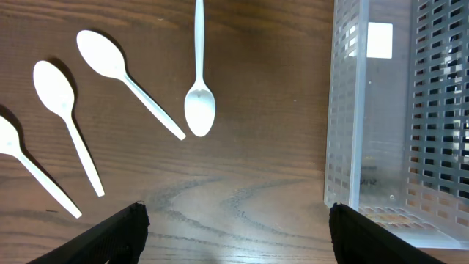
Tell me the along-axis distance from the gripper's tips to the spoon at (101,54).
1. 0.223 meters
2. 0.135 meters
1
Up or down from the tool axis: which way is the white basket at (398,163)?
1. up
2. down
2
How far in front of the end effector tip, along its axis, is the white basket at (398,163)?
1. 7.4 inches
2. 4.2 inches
1
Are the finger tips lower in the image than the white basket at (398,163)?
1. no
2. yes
2
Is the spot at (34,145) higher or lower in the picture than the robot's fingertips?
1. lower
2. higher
2
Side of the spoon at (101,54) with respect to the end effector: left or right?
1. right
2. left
2
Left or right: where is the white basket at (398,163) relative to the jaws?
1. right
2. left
1
